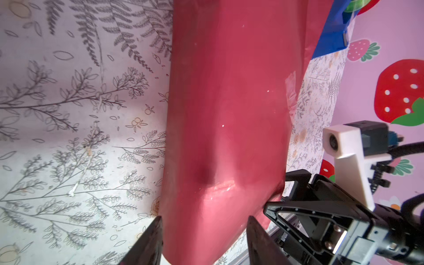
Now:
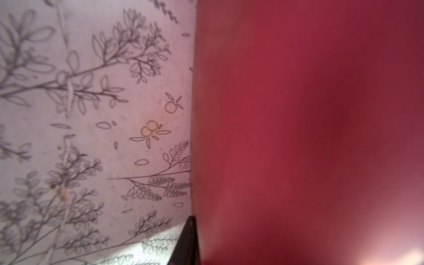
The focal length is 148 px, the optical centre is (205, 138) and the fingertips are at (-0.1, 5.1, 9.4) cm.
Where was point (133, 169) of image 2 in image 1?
[125, 142]
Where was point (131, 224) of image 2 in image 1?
[121, 176]
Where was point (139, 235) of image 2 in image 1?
[126, 184]
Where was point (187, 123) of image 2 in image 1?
[156, 121]
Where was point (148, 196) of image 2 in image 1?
[133, 160]
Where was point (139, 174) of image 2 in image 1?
[128, 146]
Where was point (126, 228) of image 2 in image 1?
[118, 178]
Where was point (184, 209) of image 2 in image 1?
[153, 172]
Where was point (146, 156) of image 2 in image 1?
[133, 136]
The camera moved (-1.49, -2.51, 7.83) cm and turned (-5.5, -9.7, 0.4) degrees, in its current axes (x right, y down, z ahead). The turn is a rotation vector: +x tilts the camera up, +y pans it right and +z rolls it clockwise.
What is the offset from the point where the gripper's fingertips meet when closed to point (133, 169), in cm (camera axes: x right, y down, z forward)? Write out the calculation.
Same point in image 1: (125, 142)
Lens distortion: small
Without the rotation = (125, 142) rotated by (5.5, 9.7, -0.4) degrees = (155, 128)
Shift in y = 128 − 169 = -41 px
Pixels from centre = 128 − 138 = -10 px
Depth = (focal length × move down − pixels from centre × move ahead) / shift = (148 × (-2.51) − (-10) × 7.83) / (-41) = (-371.48 − (-78.3)) / (-41) = -293.18 / (-41) = 7.2 cm
Right of the camera = (x − centre x) × depth / focal length = (133 − 205) × 7.2 / 148 = -3.5 cm
Down from the camera = (y − centre y) × depth / focal length = (169 − 138) × 7.2 / 148 = 1.5 cm
From the fingertips = (right, down, depth) − fingertips = (-3.5, 1.5, 7.2) − (-0.1, 5.1, 9.4) = (-3.4, -3.6, -2.2) cm
Between the fingers? no
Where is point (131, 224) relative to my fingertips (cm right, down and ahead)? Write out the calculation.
Same point in image 1: (121, 176)
Lens distortion: small
Without the rotation = (121, 176) rotated by (5.5, 9.7, -0.4) degrees = (153, 159)
Shift in y = 159 − 224 = -65 px
Pixels from centre = 159 − 138 = 21 px
Depth = (focal length × move down − pixels from centre × move ahead) / shift = (148 × (-2.51) − 21 × 7.83) / (-65) = (-371.48 − 164.43) / (-65) = -535.91 / (-65) = 8.2 cm
Right of the camera ≈ -4.1 cm
Down from the camera ≈ 4.4 cm
From the fingertips = (right, down, depth) − fingertips = (-4.1, 4.4, 8.2) − (-0.1, 5.1, 9.4) = (-4.0, -0.7, -1.2) cm
Between the fingers? maybe
